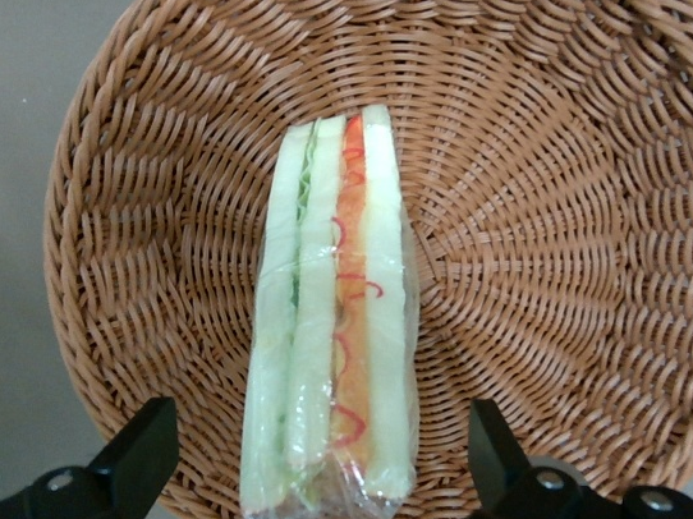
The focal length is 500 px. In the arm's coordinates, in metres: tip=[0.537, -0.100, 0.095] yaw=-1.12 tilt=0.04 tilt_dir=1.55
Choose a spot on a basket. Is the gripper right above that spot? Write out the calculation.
Basket: pixel (565, 189)
Spot straight below the gripper: (327, 405)
Offset right in the image ≈ 0.102 m
Offset up in the image ≈ 0.067 m
Image right, in the arm's axes = (cos(yaw), sin(yaw)) = (cos(-1.12), sin(-1.12)) = (0.436, -0.900)
Image up, in the arm's axes = (-sin(yaw), cos(yaw)) = (0.900, 0.436)
Move = offset right × image right + offset up × image up = 0.102 × (0.436, -0.900) + 0.067 × (0.900, 0.436) = (0.105, -0.063) m
Goal = tip + move = (0.537, -0.100) + (0.105, -0.063) = (0.642, -0.163) m
Length of the move = √(0.105² + (-0.063)²) = 0.122 m
Lined up (within 0.02 m)? 0.122 ≥ 0.02, so no
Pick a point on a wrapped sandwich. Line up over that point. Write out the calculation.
Wrapped sandwich: pixel (331, 331)
Spot straight below the gripper: (327, 405)
Offset right in the image ≈ 0.002 m
Offset up in the image ≈ 0.028 m
Image right, in the arm's axes = (cos(yaw), sin(yaw)) = (cos(-1.12), sin(-1.12)) = (0.436, -0.900)
Image up, in the arm's axes = (-sin(yaw), cos(yaw)) = (0.900, 0.436)
Move = offset right × image right + offset up × image up = 0.002 × (0.436, -0.900) + 0.028 × (0.900, 0.436) = (0.026, 0.010) m
Goal = tip + move = (0.537, -0.100) + (0.026, 0.010) = (0.563, -0.090) m
Length of the move = √(0.026² + 0.010²) = 0.028 m
Lined up before moving (within 0.02 m)? 0.028 ≥ 0.02, so no
